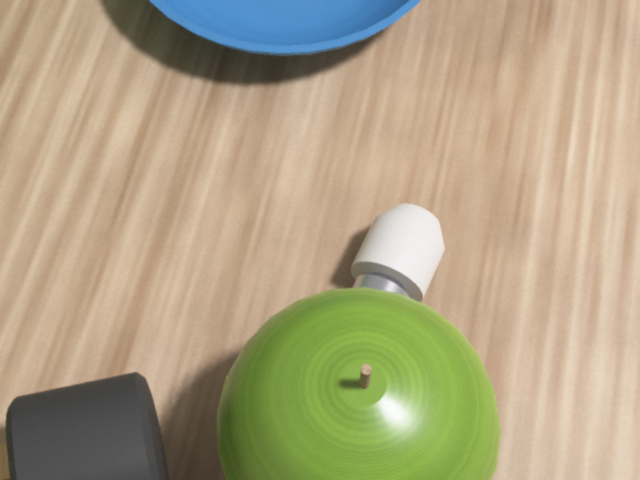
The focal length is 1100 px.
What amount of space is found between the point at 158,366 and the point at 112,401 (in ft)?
0.166

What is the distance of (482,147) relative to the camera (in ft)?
1.226

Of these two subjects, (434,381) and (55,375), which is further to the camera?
(55,375)

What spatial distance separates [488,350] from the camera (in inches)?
13.39

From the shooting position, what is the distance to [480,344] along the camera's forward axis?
0.341 m

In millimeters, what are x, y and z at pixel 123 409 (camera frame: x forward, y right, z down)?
(284, -51, 44)

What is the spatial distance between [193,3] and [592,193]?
0.504 feet

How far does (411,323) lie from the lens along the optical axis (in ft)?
0.902

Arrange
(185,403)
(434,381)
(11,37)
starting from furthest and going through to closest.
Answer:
(11,37), (185,403), (434,381)

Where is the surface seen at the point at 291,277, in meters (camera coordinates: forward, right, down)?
(0.350, -0.009, 0.012)

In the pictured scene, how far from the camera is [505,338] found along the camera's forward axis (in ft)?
1.122

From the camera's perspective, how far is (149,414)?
0.290 m

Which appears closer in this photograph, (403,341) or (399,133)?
(403,341)

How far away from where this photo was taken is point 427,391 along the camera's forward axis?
0.864 feet

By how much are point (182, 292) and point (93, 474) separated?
0.084m

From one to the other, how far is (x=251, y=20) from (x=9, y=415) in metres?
0.172

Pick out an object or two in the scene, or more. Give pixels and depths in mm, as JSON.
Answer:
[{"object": "plug", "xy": [400, 252], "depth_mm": 328}]

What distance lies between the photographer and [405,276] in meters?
0.327
